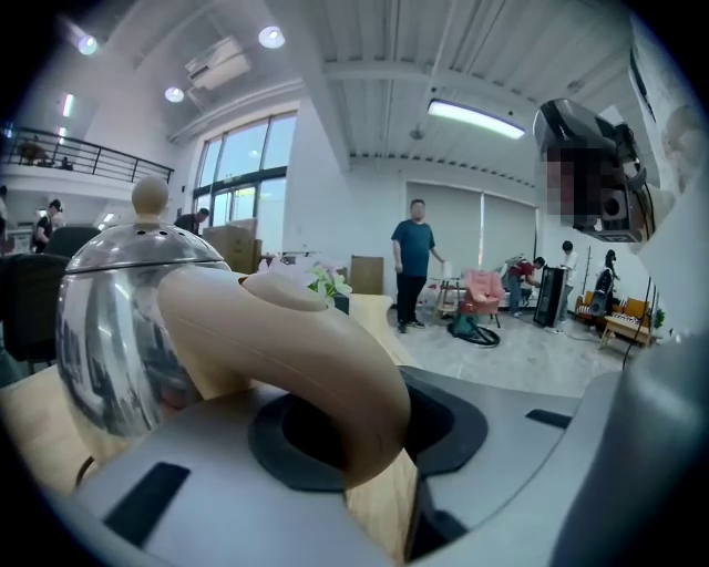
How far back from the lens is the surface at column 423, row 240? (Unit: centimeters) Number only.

213.6

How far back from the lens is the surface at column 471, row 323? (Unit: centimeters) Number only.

190.0

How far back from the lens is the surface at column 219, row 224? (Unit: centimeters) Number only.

351.0

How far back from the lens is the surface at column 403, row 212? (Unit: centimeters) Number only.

300.8

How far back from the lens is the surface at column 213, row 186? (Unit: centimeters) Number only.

333.2

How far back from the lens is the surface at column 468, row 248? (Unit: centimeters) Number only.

312.4

